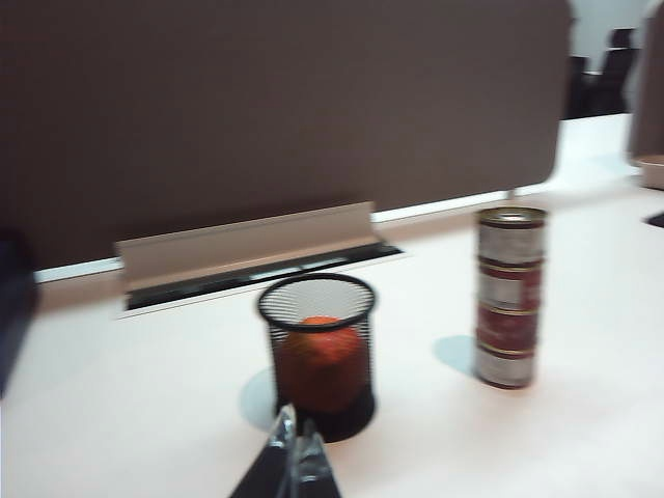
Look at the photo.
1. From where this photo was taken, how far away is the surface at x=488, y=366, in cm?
That's 39.2 cm.
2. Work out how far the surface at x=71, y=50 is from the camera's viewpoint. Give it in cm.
I'd say 54.6 cm.
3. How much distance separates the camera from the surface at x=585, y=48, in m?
I'd say 4.004 m.
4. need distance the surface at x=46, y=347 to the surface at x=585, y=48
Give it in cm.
Close to 461.5 cm.
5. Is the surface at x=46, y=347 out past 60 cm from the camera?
no
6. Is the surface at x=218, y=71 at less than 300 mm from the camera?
no
